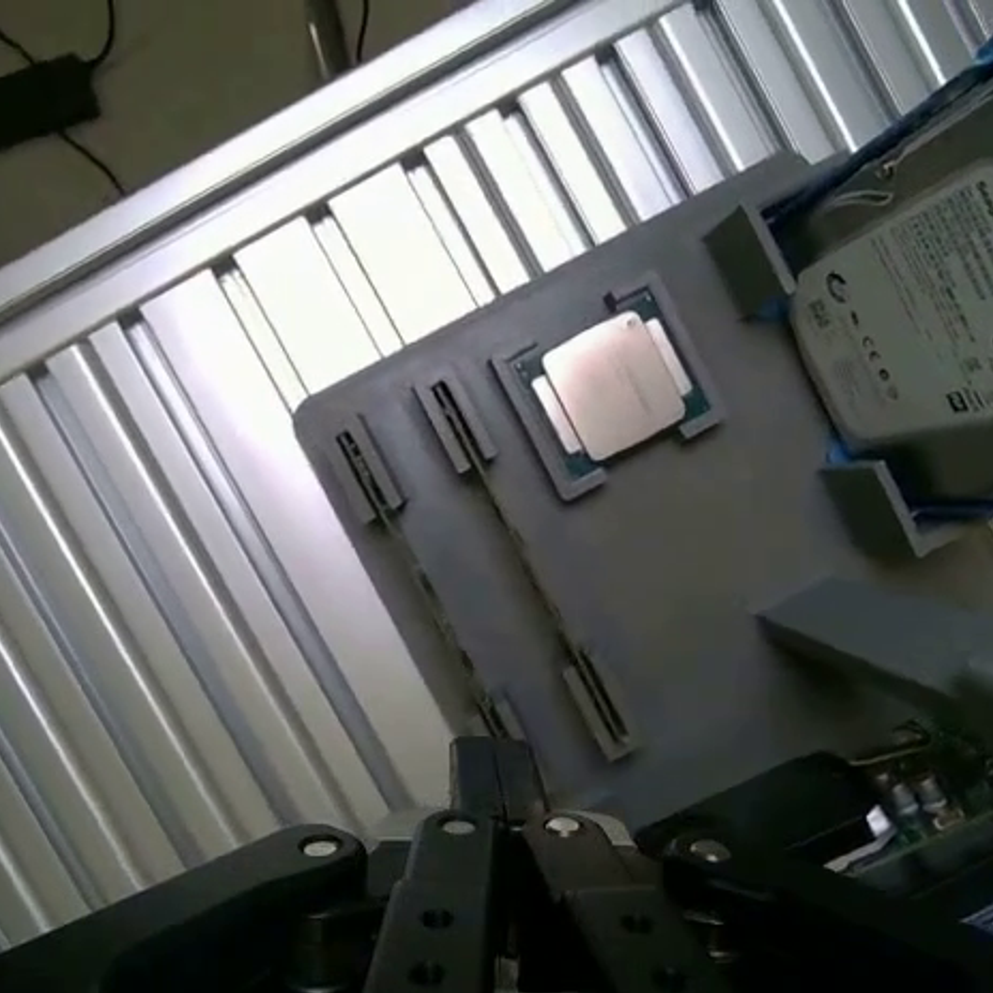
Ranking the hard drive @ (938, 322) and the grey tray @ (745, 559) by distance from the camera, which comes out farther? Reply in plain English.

Of the hard drive @ (938, 322) and the grey tray @ (745, 559), the camera is farther from the grey tray.

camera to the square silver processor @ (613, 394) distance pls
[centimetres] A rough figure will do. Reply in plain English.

In camera coordinates, the square silver processor @ (613, 394) has a depth of 29 centimetres.

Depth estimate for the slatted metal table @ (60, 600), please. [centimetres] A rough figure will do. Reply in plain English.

The distance from the camera to the slatted metal table @ (60, 600) is 32 centimetres.

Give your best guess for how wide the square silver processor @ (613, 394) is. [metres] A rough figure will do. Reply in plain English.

The breadth of the square silver processor @ (613, 394) is about 0.05 metres.

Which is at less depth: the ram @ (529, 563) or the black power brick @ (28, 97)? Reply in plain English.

The ram @ (529, 563) and the black power brick @ (28, 97) differ in depth, and the closer of them is the ram.

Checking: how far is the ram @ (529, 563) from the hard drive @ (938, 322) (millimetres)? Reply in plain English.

The Euclidean distance from the ram @ (529, 563) to the hard drive @ (938, 322) measures 144 millimetres.

